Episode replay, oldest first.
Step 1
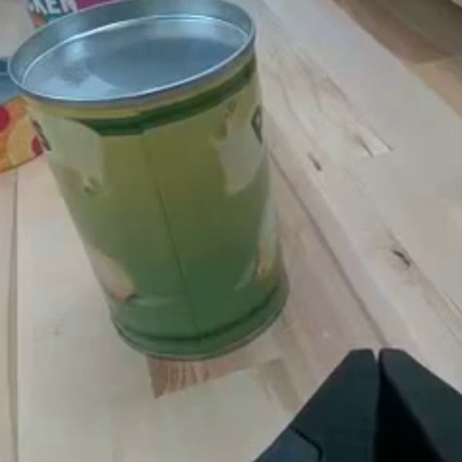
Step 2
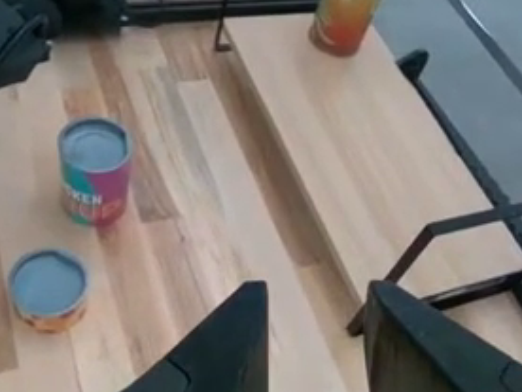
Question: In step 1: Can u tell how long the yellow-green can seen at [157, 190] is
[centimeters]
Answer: 11.7 cm

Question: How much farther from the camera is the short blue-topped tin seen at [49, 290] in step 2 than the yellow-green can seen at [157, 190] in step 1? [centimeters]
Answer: 34.5 cm

